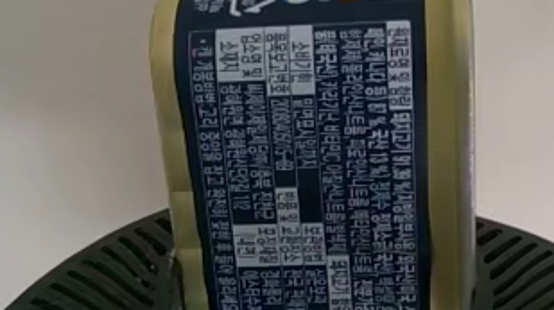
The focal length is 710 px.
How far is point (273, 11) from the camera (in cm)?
9.7
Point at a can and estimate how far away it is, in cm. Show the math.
Pixel: (314, 95)
Opposite edges: (173, 222), (472, 211)
Apparent size = √((472 - 173)² + (222 - 211)²) = 299 px
Actual size ≈ 4.5 cm
Depth = focal length × actual size / apparent size = 710 × 4.5 / 299 = 10.7 cm
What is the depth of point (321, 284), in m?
0.107
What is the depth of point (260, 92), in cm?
9.9
